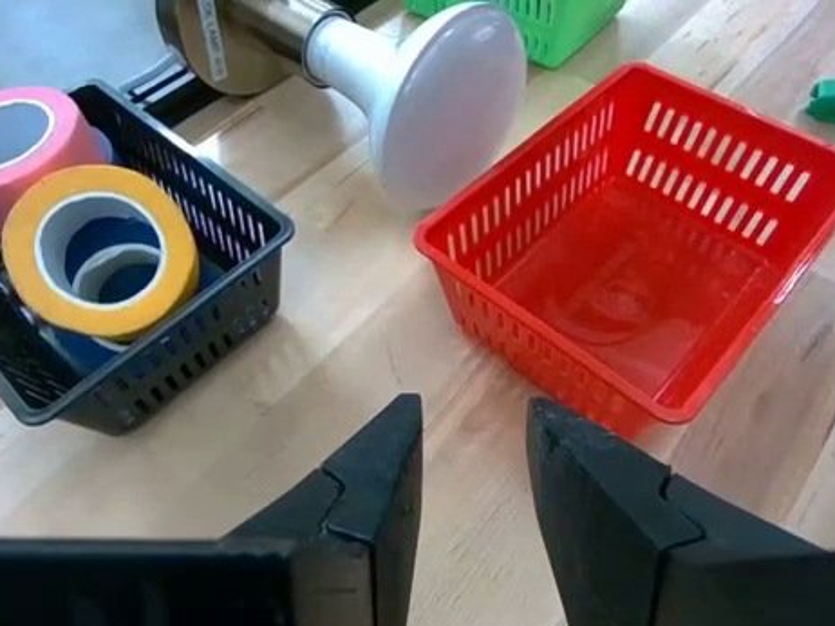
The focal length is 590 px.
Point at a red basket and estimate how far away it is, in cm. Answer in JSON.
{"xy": [653, 272], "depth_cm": 27.7}
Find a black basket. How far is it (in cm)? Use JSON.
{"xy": [185, 344], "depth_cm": 22.2}
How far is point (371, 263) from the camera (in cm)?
28.7
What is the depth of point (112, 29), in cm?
196.0
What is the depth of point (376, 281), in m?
0.281
